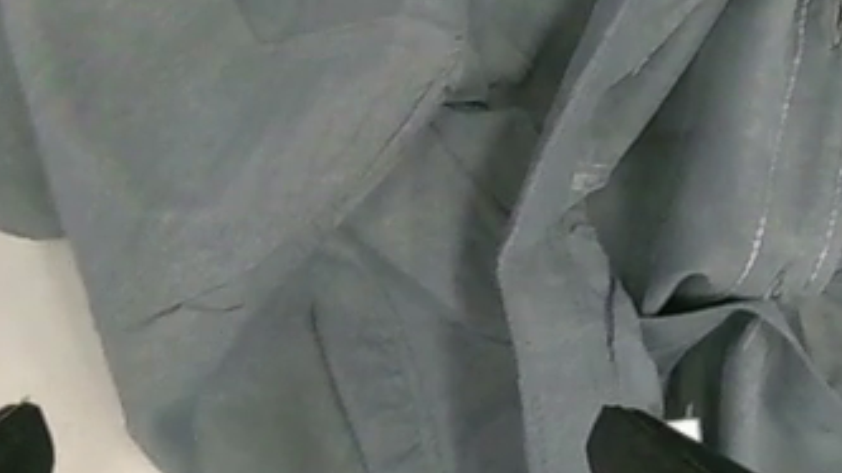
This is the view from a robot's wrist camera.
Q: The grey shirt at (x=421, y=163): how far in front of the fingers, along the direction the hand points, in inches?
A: Approximately 6.0 inches.
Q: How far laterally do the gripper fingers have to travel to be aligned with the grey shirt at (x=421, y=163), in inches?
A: For the grey shirt at (x=421, y=163): 1.1 inches right.
